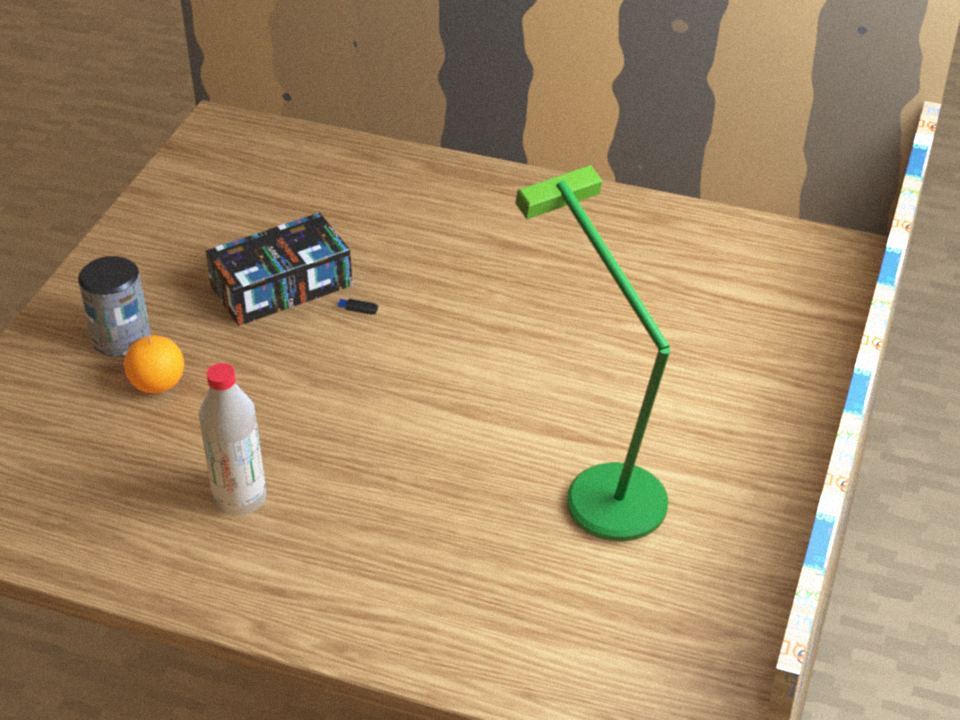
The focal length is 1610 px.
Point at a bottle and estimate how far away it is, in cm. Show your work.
Position in the image: (231, 444)
Edge pixels: (203, 443), (257, 435)
Span in the image = sqrt((257 - 203)^2 + (443 - 435)^2) = 55 px
Physical span: about 6.0 cm
Distance from the camera = focal length * physical span / span in the image = 1610 * 6.0 / 55 = 175.6 cm
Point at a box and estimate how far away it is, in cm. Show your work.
Position in the image: (279, 268)
Edge pixels: (214, 290), (347, 246)
Span in the image = sqrt((347 - 214)^2 + (290 - 246)^2) = 140 px
Physical span: about 18.1 cm
Distance from the camera = focal length * physical span / span in the image = 1610 * 18.1 / 140 = 208.2 cm
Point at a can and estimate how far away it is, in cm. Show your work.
Position in the image: (113, 304)
Edge pixels: (104, 257), (124, 355)
Span in the image = sqrt((124 - 104)^2 + (355 - 257)^2) = 100 px
Physical span: about 12.5 cm
Distance from the camera = focal length * physical span / span in the image = 1610 * 12.5 / 100 = 201.2 cm
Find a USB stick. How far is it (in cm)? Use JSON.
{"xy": [358, 306], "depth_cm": 208.6}
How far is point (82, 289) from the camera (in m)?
1.969
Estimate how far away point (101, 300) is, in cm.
196.4
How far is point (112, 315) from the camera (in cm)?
198.1
